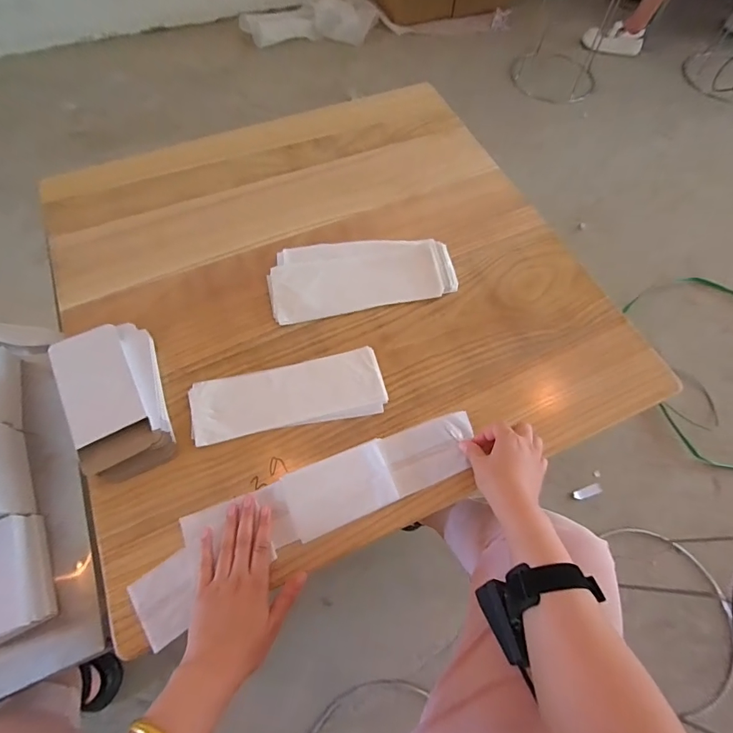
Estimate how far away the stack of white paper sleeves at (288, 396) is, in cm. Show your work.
Edges: (191, 419), (382, 377)
Real size ≈ 26.7 cm
Apparent size = √((382 − 191)² + (419 − 377)²) = 196 px
Focal length ≈ 420 px
Distance = focal length × real size / apparent size = 420 × 26.7 / 196 = 57.2 cm
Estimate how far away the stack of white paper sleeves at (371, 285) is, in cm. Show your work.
Edges: (268, 291), (451, 258)
Real size ≈ 29.1 cm
Apparent size = √((451 − 268)² + (291 − 258)²) = 186 px
Distance = focal length × real size / apparent size = 420 × 29.1 / 186 = 65.7 cm
